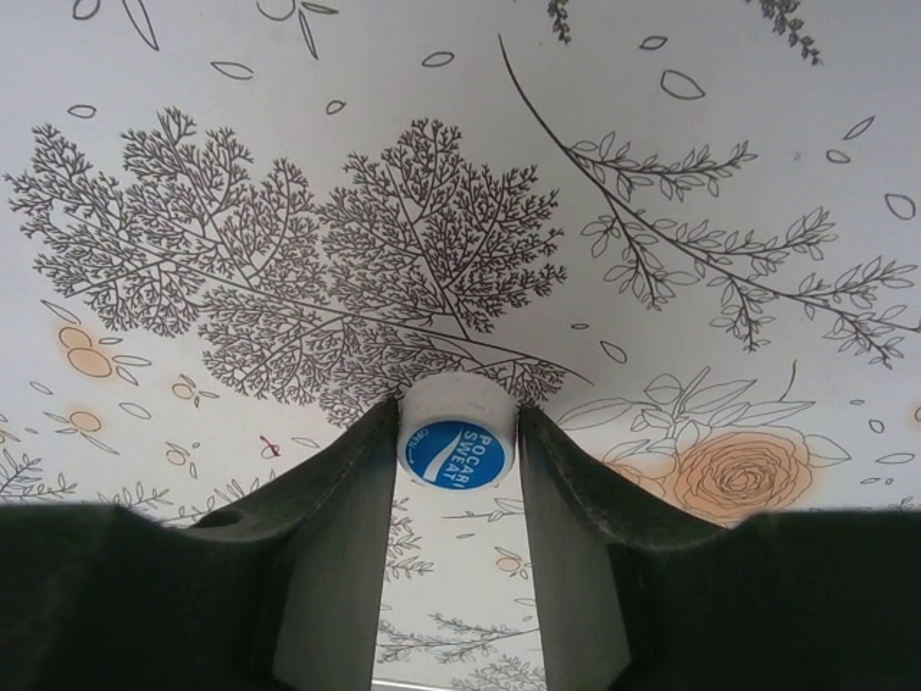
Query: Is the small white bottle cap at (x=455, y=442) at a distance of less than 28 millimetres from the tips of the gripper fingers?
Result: yes
